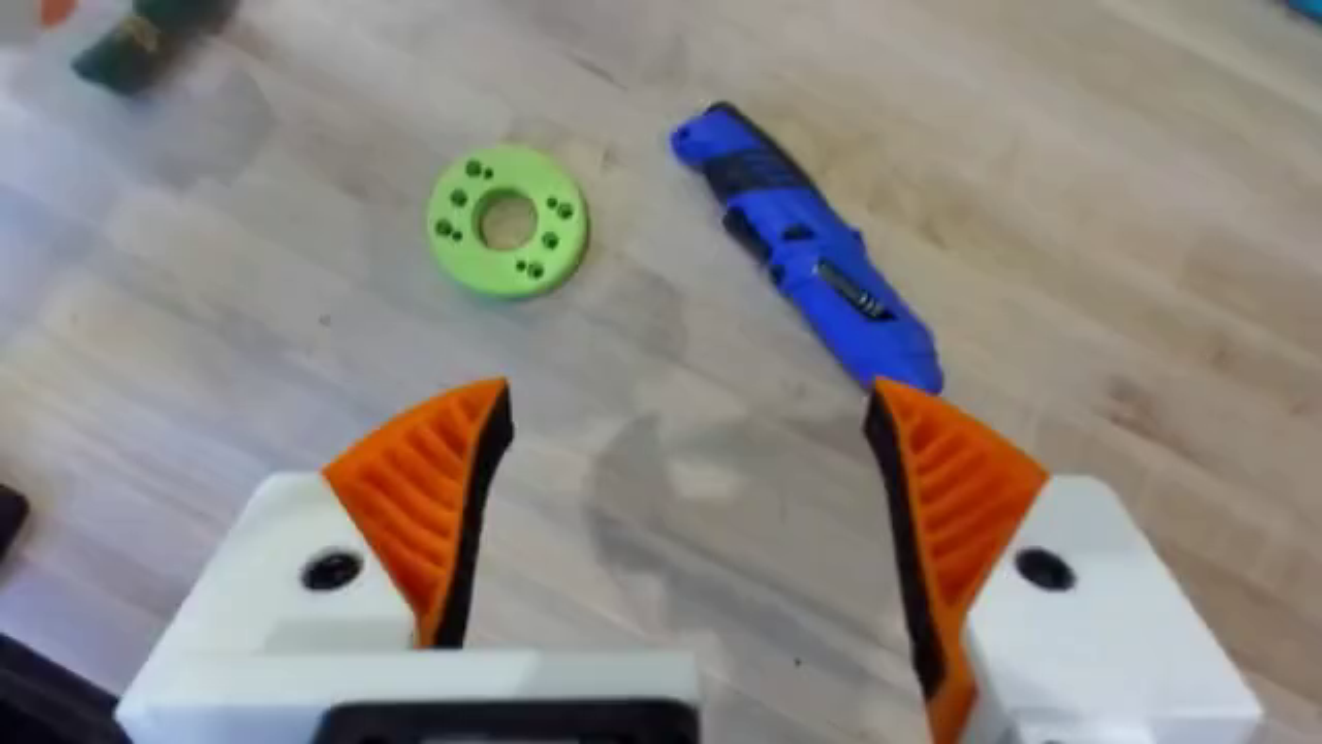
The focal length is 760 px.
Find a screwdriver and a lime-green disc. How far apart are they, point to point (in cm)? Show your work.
Screwdriver: at (806, 249), depth ≈ 41.1 cm
Lime-green disc: at (511, 215), depth ≈ 44.8 cm
Difference across the image ≈ 17.0 cm
Depth difference = 44.8 - 41.1 = 3.7 cm
Distance = sqrt(difference across the image^2 + depth difference^2) = sqrt(17.0^2 + 3.7^2) = 17.4 cm
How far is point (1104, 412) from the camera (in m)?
0.447
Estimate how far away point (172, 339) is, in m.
0.448
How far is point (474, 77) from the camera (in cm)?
46.0
